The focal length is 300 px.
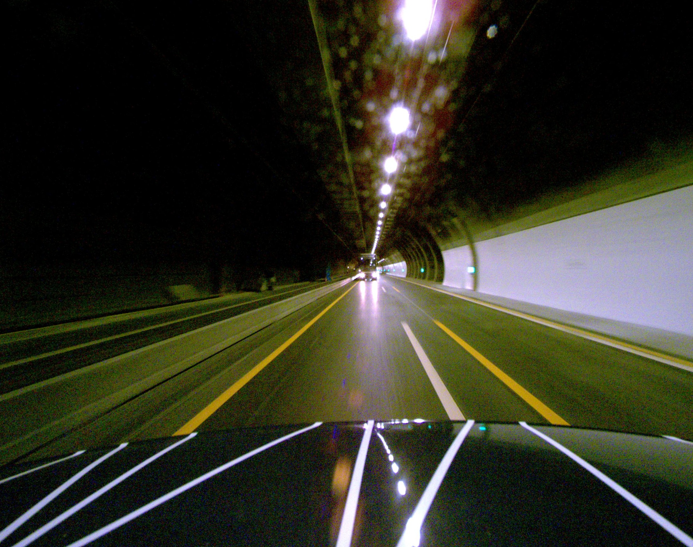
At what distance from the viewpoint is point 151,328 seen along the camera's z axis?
9729 mm

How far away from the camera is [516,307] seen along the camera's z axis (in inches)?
429

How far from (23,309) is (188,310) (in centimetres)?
505

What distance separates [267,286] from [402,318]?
16494mm

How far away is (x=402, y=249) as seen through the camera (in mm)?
49971

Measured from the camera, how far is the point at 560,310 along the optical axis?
919 cm

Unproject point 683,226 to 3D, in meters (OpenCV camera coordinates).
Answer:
(6.85, -0.96, 5.40)

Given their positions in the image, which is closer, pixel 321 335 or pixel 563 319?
pixel 321 335

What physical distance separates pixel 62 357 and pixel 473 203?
15220mm

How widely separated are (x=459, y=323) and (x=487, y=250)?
8.86m

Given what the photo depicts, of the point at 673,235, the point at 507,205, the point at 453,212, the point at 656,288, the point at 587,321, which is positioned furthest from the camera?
the point at 453,212

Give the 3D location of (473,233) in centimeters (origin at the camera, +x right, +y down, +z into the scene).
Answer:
(747, -234, 1657)

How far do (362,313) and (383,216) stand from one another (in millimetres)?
22434

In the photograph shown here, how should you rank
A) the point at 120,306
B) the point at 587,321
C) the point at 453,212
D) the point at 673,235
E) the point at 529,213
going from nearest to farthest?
the point at 673,235
the point at 587,321
the point at 529,213
the point at 120,306
the point at 453,212

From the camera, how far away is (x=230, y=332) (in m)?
6.45

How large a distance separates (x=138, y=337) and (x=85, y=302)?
4.90m

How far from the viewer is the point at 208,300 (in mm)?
17121

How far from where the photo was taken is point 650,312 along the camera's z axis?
6.13 meters

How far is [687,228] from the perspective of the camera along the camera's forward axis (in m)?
5.32

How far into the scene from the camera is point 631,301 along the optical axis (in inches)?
263

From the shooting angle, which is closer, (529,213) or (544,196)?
(544,196)

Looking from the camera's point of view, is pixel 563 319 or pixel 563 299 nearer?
pixel 563 319

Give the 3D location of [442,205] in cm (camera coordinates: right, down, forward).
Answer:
(603, -421, 1783)
